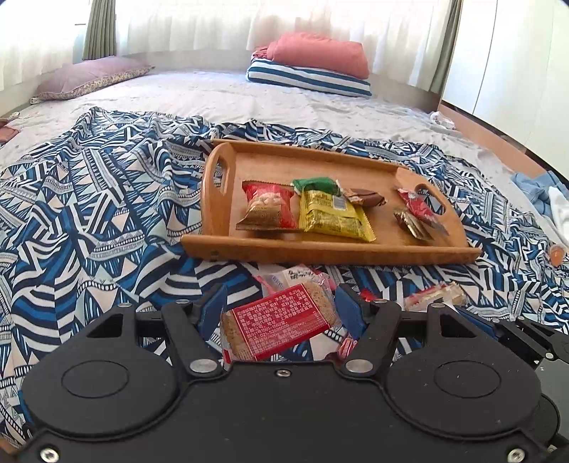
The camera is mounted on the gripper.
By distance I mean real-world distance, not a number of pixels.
the spot at (155, 42) distance from the spot at (487, 72)	190.9 centimeters.
Distance (the spot at (365, 316), the spot at (346, 51))	143.2 centimeters.
the spot at (178, 74) observed depth	118.8 centimeters.
viewer distance to the spot at (346, 51)	114.1 centimeters.
camera-to-spot at (155, 42) distance	121.7 centimeters.
distance the spot at (374, 161) to the spot at (178, 74)	123.8 centimeters.
